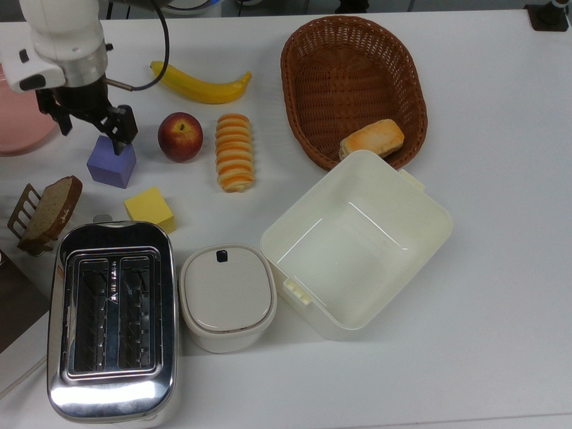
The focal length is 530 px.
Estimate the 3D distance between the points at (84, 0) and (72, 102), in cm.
16.2
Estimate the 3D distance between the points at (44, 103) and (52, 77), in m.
0.144
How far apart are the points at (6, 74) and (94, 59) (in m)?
0.109
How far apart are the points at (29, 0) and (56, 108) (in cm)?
25.6
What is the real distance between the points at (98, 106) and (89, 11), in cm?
16.1
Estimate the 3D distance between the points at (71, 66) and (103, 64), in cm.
4.9
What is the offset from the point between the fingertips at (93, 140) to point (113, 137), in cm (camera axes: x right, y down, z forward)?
4.4, 0.4, -5.3
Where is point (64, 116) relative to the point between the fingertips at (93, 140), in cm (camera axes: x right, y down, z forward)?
-2.7, -2.7, -6.0
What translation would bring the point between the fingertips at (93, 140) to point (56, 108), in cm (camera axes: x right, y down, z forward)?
-4.7, -4.3, -3.8
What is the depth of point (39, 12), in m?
0.575
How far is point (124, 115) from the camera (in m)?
0.750
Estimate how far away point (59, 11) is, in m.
0.575
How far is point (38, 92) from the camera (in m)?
0.767
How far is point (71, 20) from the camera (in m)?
0.588
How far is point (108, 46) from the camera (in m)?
0.695
